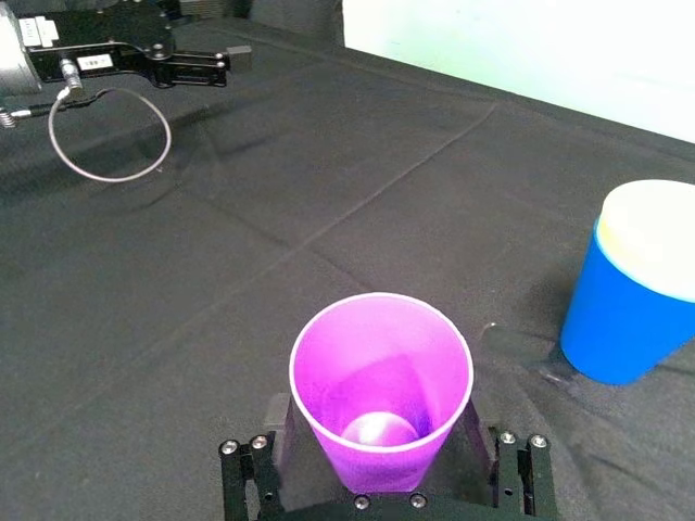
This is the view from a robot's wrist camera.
**Question:** Say the depth of the small purple tapered plastic cup at pixel x=380, y=375. Answer in centimetres. Leave out the unit.
**Answer:** 20.1

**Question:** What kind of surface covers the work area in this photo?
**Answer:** The work area is covered with a dark, creased cloth.

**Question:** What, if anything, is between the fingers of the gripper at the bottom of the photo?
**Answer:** A purple cup is between the fingers of the gripper.

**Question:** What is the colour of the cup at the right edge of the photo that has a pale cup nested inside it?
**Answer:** The outer cup at the right edge is blue.

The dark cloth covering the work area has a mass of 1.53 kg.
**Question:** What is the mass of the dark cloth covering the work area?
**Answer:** 1.53 kg

